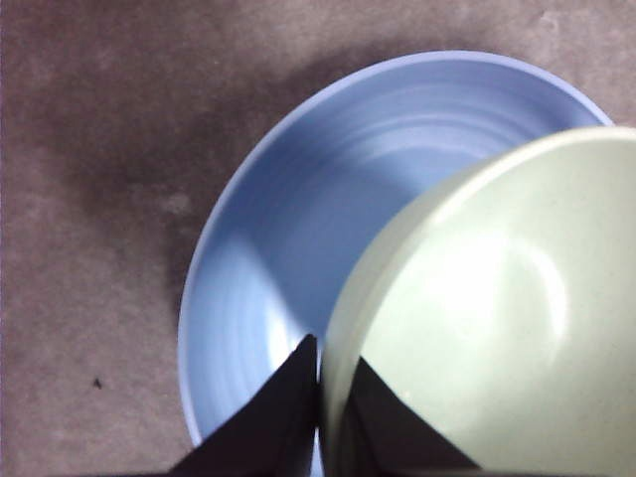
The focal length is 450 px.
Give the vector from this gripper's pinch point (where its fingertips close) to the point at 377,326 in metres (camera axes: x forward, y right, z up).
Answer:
(0.010, 0.014, 0.004)

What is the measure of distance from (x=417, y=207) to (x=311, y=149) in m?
0.066

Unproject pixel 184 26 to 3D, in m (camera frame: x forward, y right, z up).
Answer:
(0.157, -0.049, 0.074)

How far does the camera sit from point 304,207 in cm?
16.5

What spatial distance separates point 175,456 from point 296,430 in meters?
0.110

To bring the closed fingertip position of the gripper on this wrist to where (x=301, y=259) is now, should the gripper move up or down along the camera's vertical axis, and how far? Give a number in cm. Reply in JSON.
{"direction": "up", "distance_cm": 2.2}

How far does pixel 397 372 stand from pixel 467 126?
10.1 centimetres

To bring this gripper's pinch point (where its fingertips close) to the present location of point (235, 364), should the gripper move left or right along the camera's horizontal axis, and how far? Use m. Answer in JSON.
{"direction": "left", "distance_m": 0.033}

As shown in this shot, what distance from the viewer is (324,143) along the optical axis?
0.523 ft

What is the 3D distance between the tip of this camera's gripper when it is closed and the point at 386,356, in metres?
0.021

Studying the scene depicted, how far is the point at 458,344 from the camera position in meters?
0.148

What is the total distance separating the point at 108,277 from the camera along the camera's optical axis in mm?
158

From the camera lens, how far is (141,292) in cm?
16.1

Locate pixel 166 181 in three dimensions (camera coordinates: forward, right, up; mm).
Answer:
(160, -56, 20)

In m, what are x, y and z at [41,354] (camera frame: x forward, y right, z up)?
(0.155, -0.097, -0.039)

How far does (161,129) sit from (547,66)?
0.162 metres

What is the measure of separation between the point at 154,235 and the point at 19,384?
67 millimetres

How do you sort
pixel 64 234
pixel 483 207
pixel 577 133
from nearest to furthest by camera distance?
pixel 577 133 → pixel 483 207 → pixel 64 234

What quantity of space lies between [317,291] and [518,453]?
0.085m

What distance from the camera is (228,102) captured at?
0.163 m

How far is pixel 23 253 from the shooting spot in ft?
0.495

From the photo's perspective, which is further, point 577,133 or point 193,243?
point 193,243

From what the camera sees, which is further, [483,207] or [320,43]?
[320,43]

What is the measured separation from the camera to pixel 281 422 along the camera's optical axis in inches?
3.12

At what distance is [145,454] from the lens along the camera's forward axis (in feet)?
0.548

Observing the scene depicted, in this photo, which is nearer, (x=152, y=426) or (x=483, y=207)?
(x=483, y=207)

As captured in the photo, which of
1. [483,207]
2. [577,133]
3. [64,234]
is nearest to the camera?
[577,133]
